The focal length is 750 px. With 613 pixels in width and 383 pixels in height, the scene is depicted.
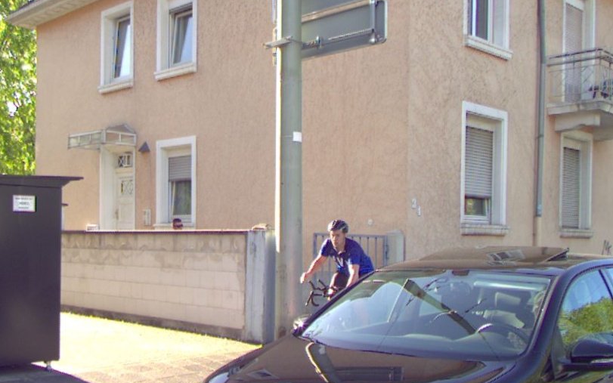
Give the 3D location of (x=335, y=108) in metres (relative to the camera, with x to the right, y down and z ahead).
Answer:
(0.47, -1.40, 13.66)

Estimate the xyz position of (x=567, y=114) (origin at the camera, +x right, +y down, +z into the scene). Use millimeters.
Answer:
(5265, -1509, 17081)

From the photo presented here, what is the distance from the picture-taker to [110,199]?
18.0 m

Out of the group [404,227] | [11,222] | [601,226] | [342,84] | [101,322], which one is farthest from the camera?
[601,226]

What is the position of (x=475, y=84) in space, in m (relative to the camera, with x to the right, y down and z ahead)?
(2.92, -1.82, 14.41)

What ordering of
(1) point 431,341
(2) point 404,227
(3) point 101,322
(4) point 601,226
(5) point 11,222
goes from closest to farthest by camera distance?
1. (1) point 431,341
2. (5) point 11,222
3. (3) point 101,322
4. (2) point 404,227
5. (4) point 601,226

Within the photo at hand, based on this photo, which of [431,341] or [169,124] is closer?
[431,341]

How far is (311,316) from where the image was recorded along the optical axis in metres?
4.72

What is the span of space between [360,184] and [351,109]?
4.16 feet

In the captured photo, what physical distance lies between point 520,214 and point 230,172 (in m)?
5.67

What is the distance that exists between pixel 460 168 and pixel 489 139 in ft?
5.06

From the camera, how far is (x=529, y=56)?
52.5 feet

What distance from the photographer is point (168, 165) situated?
16.7 meters

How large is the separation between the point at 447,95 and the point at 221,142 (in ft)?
14.7

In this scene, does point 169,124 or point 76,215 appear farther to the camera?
point 76,215

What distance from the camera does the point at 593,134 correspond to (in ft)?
61.0

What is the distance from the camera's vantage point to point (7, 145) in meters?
26.6

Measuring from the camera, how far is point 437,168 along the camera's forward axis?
43.8 ft

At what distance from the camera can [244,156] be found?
49.3ft

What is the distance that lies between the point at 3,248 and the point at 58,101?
13.3m

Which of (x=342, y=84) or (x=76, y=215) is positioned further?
(x=76, y=215)

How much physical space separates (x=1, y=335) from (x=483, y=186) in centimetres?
1028

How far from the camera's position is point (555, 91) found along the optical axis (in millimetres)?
16985
